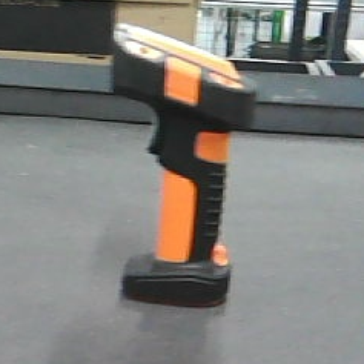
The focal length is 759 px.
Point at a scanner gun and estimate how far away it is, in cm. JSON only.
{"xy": [185, 165], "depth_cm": 45.8}
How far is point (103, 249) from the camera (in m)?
0.618
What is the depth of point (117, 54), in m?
0.436
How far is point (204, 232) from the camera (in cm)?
48.0
